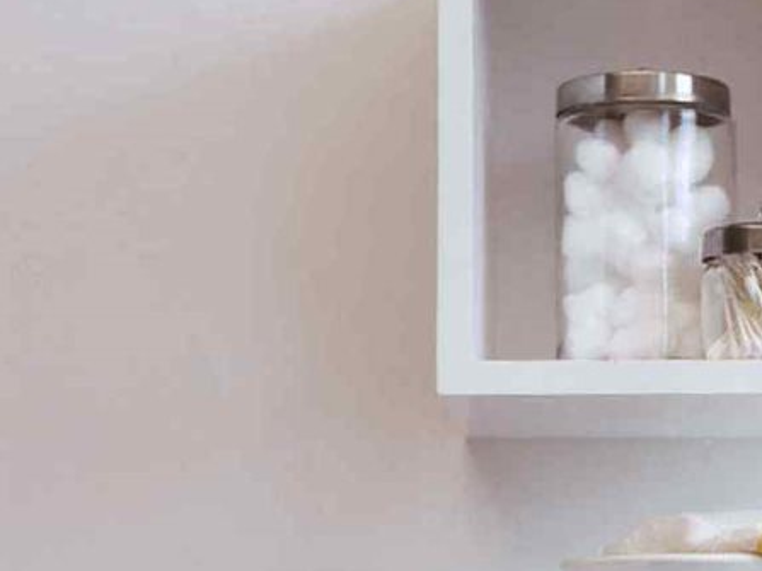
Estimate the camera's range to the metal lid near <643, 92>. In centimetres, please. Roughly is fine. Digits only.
184

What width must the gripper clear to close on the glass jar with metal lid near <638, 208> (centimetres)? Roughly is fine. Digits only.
10

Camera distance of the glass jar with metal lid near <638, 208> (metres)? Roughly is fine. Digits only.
1.84

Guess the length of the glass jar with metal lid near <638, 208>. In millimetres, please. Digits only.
176

